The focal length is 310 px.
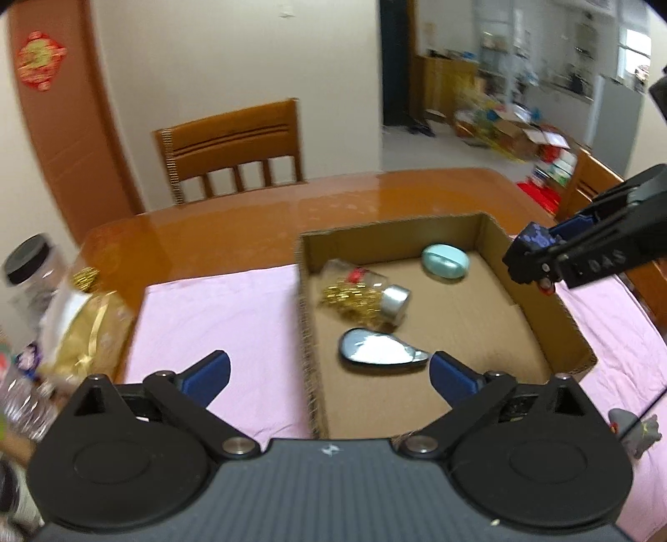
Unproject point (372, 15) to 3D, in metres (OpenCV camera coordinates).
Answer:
(0.265, -1.651, 1.390)

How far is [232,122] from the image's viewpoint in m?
0.70

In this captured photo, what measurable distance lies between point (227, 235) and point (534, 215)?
1.830 feet

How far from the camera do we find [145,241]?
50.1 centimetres

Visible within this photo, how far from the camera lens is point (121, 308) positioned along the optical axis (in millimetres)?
336

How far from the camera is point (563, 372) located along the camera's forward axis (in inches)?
9.33

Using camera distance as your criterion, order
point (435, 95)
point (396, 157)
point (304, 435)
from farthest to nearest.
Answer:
1. point (435, 95)
2. point (396, 157)
3. point (304, 435)

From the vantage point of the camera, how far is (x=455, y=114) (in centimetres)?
322.0

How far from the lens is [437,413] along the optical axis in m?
0.25

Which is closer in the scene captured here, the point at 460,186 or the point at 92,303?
the point at 92,303

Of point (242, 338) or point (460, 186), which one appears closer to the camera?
point (242, 338)

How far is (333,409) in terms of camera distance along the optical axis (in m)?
0.26

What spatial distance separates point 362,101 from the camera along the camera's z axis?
5.958ft

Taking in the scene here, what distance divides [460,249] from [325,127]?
1.82 meters

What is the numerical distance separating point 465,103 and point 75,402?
4.02m

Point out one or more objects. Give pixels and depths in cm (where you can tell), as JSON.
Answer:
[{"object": "pink cloth", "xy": [217, 308], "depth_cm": 37.1}, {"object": "train", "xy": [533, 239], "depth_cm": 17.9}, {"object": "grey toy", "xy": [638, 434]}]

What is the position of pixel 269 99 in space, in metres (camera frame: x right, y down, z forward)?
(-0.388, -1.155, 1.718)

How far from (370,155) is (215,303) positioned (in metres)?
2.02
